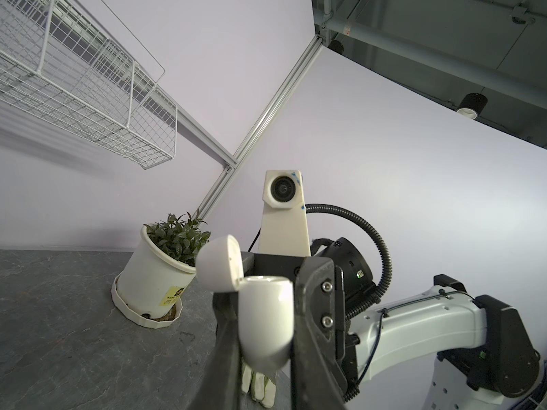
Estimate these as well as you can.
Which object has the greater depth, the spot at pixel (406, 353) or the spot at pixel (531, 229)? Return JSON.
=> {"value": "spot at pixel (531, 229)"}
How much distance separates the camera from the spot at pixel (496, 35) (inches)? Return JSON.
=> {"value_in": 85.9}
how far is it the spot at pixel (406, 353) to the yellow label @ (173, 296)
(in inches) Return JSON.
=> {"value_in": 16.9}
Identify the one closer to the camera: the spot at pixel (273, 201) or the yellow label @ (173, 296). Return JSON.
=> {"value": "spot at pixel (273, 201)"}
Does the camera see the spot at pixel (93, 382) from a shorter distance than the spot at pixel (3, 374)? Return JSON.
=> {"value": false}
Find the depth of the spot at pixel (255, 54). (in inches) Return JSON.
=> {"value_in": 26.7}
